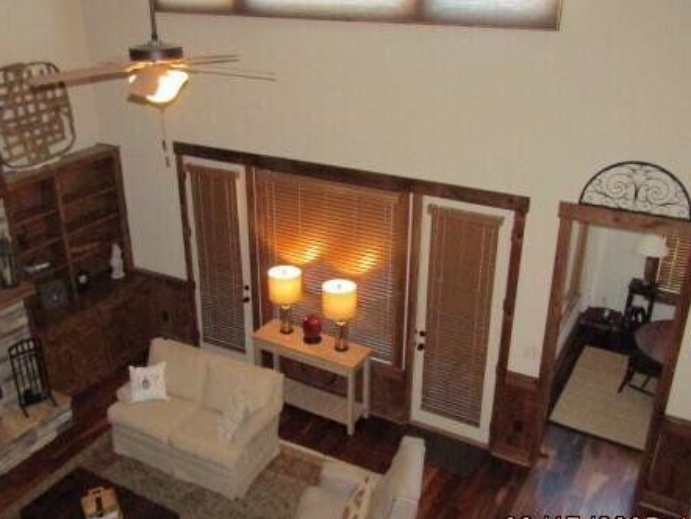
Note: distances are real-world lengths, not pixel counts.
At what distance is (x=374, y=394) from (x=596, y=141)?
3127mm

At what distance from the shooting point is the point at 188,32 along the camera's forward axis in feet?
21.5

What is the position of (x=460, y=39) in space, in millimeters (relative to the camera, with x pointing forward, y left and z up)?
(5420, -849, 1629)

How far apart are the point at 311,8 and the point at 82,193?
3148 mm

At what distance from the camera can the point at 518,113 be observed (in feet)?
17.7

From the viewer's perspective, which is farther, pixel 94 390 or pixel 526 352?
pixel 94 390

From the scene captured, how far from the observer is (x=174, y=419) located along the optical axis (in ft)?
19.9

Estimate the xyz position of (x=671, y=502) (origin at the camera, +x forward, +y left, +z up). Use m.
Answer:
(5.87, -2.58, -1.93)

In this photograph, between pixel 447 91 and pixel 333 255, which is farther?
pixel 333 255

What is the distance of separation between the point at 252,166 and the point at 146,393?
226 cm

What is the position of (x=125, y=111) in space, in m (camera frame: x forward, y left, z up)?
(7.24, 2.22, 1.49)

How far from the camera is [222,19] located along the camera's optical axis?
6.34 meters

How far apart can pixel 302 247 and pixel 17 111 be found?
2.90 m

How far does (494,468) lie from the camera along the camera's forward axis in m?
6.34

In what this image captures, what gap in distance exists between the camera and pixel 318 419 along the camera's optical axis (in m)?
6.92

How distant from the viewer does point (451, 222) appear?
596cm

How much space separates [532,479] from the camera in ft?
20.5

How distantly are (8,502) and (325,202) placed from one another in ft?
12.0

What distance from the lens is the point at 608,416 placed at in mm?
7315

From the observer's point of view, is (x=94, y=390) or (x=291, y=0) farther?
(x=94, y=390)

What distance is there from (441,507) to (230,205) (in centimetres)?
335
